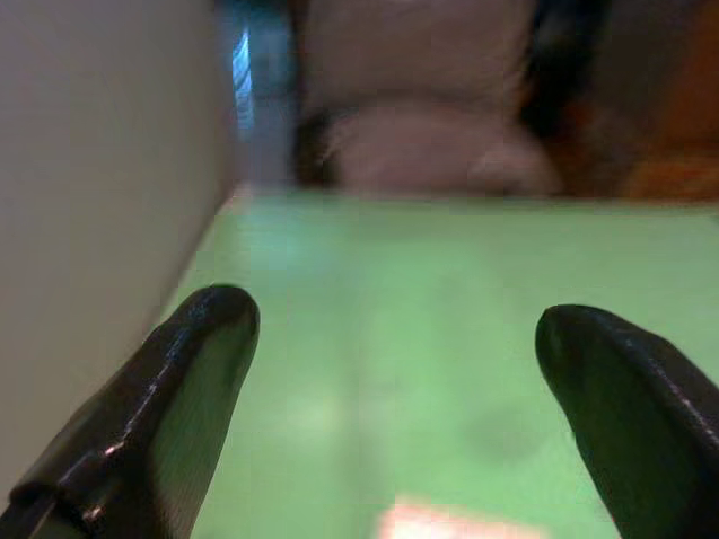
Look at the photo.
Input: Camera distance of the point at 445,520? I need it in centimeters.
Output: The depth of the point at 445,520 is 26.1 centimeters.
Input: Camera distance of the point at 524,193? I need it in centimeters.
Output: The depth of the point at 524,193 is 91.1 centimeters.
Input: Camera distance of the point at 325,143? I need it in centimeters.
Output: The depth of the point at 325,143 is 87.1 centimeters.
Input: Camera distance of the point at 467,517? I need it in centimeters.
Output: The depth of the point at 467,517 is 26.4 centimeters.
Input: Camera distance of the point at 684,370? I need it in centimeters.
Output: The depth of the point at 684,370 is 6.9 centimeters.
